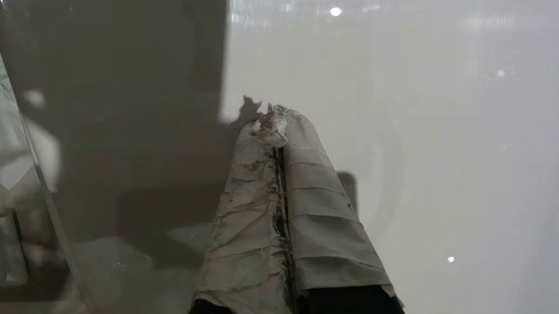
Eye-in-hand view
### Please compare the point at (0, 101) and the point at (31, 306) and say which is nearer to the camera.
the point at (0, 101)

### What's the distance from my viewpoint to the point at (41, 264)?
~55.1 cm

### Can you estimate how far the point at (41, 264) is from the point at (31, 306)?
~6.9 cm

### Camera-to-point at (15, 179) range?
~51.4 cm

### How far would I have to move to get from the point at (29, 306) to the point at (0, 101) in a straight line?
~29.3 cm

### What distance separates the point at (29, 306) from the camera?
~56.0 cm

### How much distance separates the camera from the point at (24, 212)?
~52.8 cm

